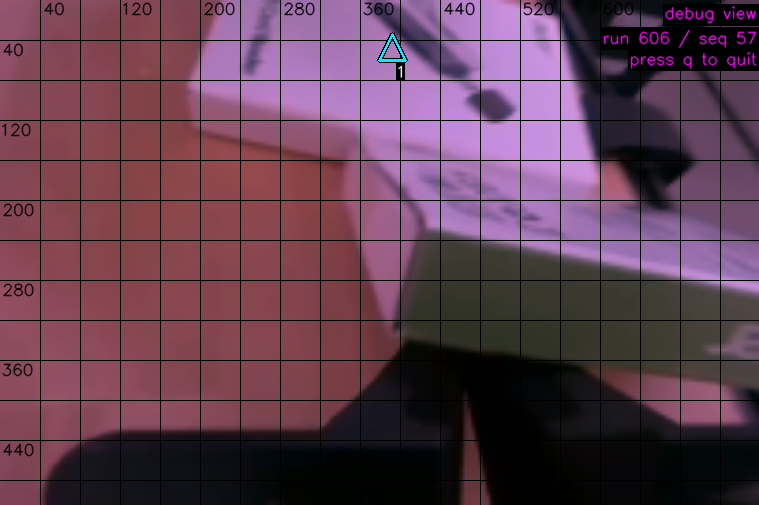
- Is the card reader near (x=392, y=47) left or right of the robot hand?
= left
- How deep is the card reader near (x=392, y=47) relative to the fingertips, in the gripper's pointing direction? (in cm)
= 7.4
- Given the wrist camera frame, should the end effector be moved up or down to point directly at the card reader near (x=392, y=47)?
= up
